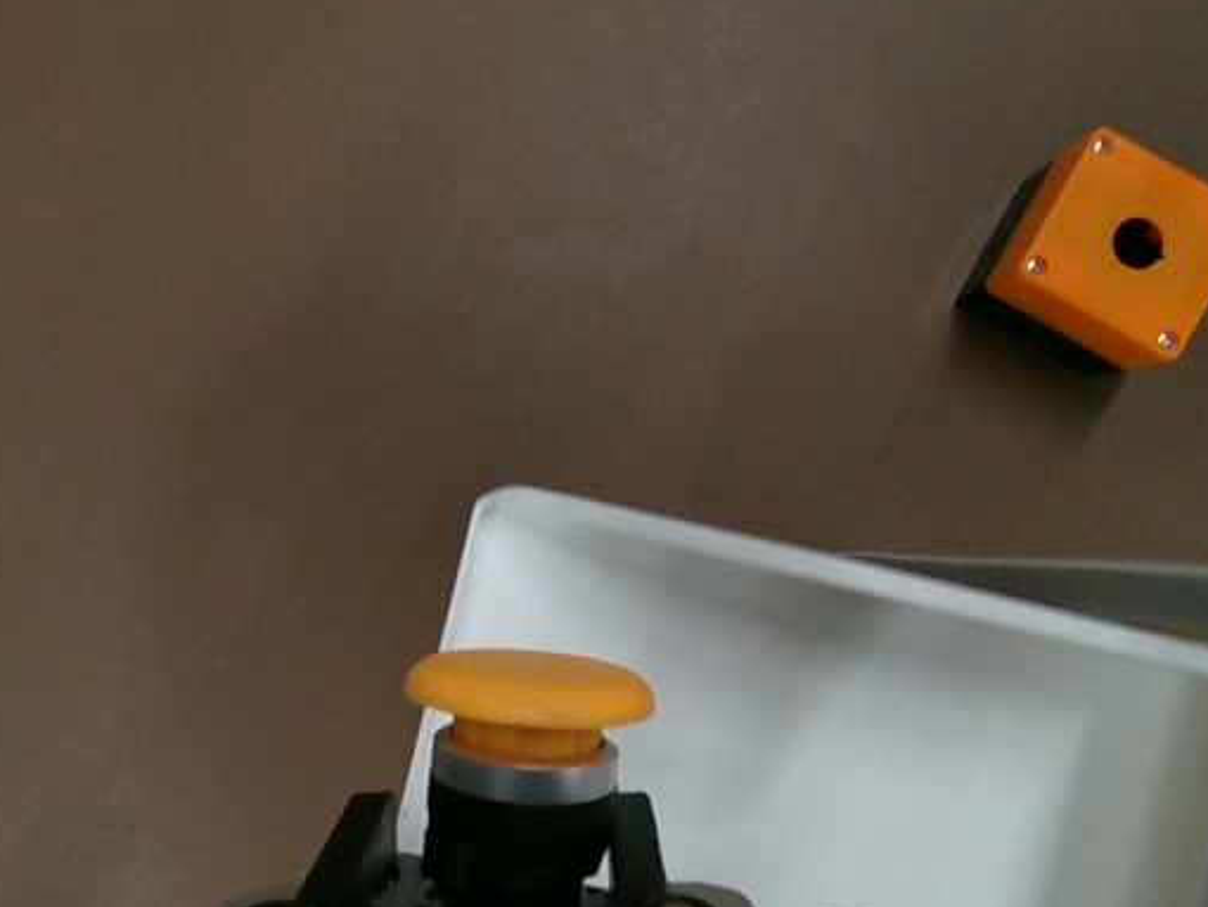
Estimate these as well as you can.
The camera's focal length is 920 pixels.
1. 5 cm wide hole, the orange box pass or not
No.
